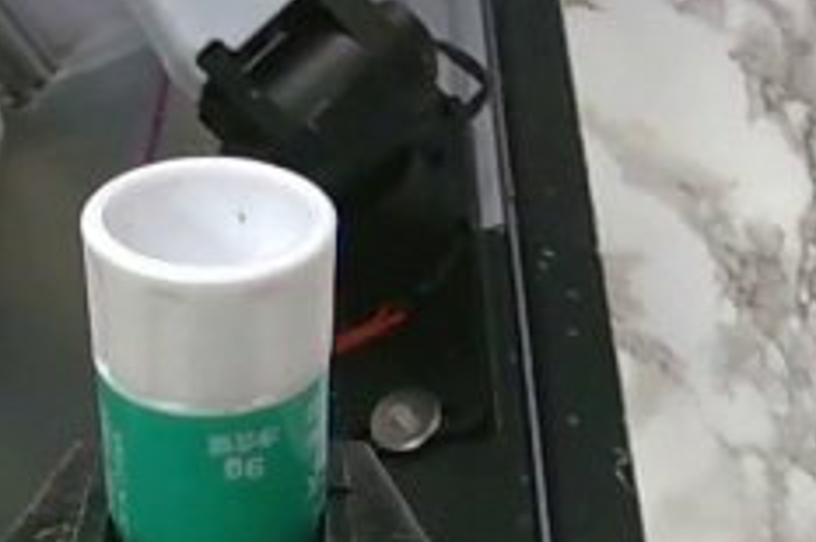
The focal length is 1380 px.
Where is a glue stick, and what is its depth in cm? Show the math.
Pixel: (204, 246)
Opposite edges: (113, 522), (320, 522)
Size in the image = 320 - 113 = 207 px
Actual size ≈ 1.7 cm
Distance from the camera = focal length · actual size / size in the image = 1380 · 1.7 / 207 = 11.3 cm
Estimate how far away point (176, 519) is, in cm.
11.0
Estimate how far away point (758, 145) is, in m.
0.569
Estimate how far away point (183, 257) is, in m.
0.102
